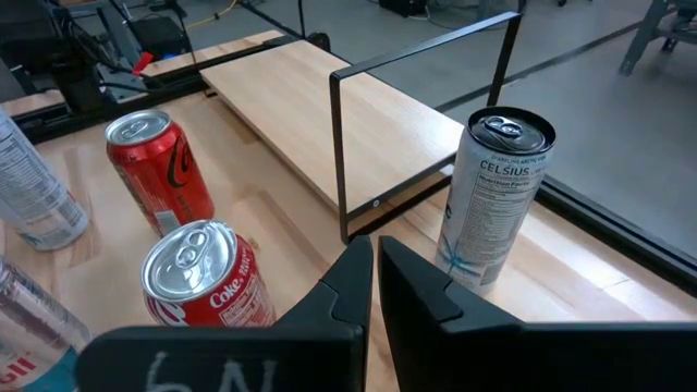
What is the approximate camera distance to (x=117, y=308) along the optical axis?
31.4 centimetres

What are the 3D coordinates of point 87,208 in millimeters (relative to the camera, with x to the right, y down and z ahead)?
(-303, 17, 411)

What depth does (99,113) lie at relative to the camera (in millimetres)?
543

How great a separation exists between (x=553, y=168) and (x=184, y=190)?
1.769 m

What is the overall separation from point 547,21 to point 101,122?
361.3 cm

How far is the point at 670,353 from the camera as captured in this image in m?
0.035

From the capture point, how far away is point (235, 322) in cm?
20.5

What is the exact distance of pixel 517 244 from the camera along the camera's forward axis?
34.8 centimetres

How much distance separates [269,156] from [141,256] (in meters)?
0.192

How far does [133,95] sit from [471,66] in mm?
2407

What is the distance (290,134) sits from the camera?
425 millimetres

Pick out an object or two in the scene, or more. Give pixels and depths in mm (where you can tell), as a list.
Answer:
- pale can (492, 196): 226 mm
- shelf (323, 109)

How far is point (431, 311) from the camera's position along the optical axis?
0.062 m

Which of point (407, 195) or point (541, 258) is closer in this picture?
point (541, 258)

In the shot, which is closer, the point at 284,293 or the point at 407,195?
the point at 284,293

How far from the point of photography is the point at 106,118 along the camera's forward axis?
1.802 ft

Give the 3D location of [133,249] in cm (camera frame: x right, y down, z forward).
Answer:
(-22.0, 5.8, 36.4)

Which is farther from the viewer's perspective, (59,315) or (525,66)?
(525,66)
